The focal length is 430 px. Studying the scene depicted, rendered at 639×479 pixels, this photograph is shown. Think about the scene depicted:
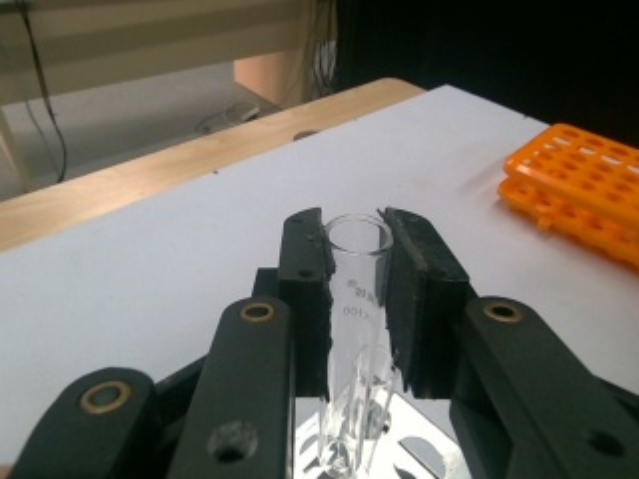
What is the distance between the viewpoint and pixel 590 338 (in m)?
0.298

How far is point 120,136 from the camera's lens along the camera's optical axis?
174.1 cm

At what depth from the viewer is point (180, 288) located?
0.999ft

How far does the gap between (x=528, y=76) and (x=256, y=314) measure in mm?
1250

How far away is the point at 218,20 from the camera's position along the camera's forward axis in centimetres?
151.0

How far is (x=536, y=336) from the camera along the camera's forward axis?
0.069 meters

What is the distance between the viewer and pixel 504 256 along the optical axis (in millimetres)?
357

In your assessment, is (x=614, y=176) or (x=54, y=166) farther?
(x=54, y=166)

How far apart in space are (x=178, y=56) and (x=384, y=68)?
71.6cm

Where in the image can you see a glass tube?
[356,300]

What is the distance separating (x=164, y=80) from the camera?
86.88 inches

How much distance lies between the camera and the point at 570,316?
31.2 cm

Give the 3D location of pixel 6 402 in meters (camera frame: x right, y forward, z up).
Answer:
(-0.172, 0.231, -0.090)

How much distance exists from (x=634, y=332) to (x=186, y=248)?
32.9 centimetres

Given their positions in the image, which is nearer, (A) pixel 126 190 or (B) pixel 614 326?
(B) pixel 614 326

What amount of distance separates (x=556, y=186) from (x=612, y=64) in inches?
31.93

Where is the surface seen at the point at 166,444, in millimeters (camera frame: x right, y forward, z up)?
(-22, 62, -30)

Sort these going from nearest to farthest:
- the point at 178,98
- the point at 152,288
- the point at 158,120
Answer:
the point at 152,288 < the point at 158,120 < the point at 178,98
